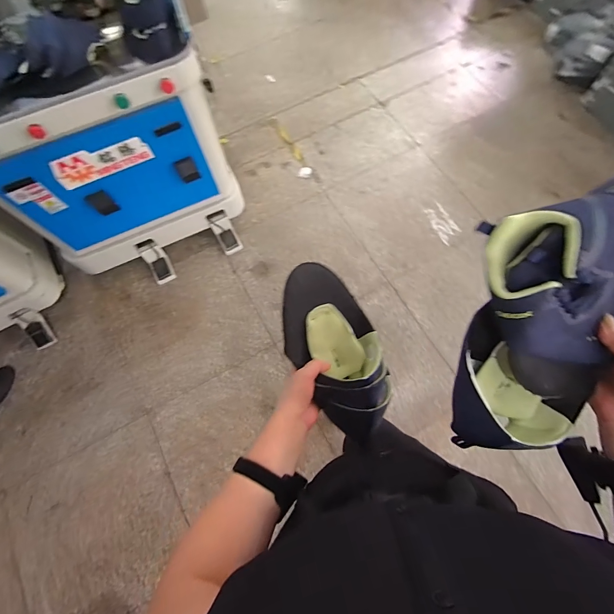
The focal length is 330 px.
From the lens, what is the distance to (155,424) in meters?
1.363

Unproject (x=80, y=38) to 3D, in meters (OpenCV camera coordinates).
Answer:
(-0.594, -0.704, 0.861)

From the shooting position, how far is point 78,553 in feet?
4.024

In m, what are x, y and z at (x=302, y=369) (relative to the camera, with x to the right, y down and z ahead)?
(-0.007, 0.094, 0.494)

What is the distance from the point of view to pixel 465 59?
217.6cm

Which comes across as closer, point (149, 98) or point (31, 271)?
point (149, 98)

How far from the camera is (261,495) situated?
0.403 m

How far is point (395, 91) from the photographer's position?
2041 millimetres

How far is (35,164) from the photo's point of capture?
0.979 meters

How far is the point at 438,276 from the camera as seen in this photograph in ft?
5.065

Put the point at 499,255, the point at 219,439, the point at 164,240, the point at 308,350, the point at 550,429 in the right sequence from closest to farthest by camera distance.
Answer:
the point at 499,255 < the point at 550,429 < the point at 308,350 < the point at 219,439 < the point at 164,240

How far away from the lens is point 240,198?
1583 millimetres

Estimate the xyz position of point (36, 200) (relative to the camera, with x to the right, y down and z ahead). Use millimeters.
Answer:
(-875, -344, 1065)

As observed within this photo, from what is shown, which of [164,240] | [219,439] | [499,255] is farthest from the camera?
[164,240]

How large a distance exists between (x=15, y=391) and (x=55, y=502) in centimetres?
50.8

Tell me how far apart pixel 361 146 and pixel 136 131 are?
1.268m

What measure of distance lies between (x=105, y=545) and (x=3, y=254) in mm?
1169

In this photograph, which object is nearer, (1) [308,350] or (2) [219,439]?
(1) [308,350]

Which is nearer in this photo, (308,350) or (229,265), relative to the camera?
(308,350)

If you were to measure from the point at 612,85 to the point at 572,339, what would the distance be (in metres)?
2.468

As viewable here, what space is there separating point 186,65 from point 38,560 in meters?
1.787

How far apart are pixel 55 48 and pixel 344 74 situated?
177.7 cm

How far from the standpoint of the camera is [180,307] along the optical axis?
153.9 cm
